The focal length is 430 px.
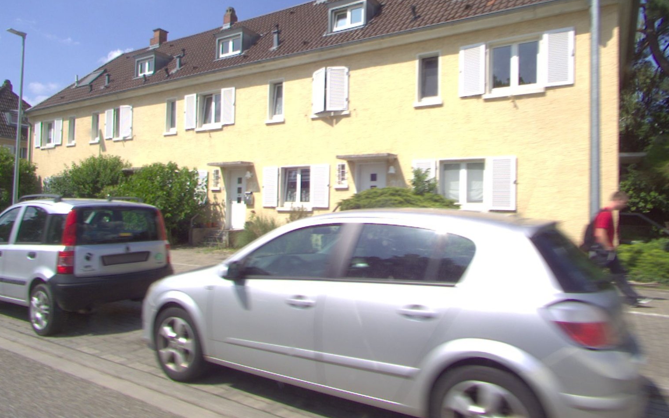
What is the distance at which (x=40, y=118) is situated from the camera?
24233 millimetres

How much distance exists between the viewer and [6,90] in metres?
34.8

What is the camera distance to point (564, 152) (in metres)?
9.97

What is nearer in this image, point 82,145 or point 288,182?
point 288,182

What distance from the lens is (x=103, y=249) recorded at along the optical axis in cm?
530

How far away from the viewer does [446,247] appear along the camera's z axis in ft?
8.68

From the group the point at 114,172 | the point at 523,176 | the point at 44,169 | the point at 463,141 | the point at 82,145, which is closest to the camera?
the point at 523,176

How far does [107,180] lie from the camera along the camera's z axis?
1785 cm

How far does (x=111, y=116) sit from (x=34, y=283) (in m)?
17.2

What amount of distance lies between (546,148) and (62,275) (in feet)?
32.5

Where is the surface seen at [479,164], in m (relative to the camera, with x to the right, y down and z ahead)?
(3.90, -1.14, 11.29)

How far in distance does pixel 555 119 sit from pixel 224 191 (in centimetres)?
1136

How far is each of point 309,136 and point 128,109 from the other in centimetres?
1015

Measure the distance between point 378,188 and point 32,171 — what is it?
1919 centimetres

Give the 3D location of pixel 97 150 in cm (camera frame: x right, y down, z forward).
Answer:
(-1127, -269, 2102)

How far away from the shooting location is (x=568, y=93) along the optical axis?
9.92 m

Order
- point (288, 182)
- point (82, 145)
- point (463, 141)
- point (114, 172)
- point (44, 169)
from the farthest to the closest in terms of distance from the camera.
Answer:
point (44, 169), point (82, 145), point (114, 172), point (288, 182), point (463, 141)

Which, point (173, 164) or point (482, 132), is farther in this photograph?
point (173, 164)

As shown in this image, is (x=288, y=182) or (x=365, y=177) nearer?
(x=365, y=177)

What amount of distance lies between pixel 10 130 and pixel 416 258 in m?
37.9

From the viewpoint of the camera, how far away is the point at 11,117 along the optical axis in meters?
33.5

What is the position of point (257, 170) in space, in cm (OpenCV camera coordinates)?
(-267, -133, 1534)

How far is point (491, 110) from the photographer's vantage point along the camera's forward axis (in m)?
10.9
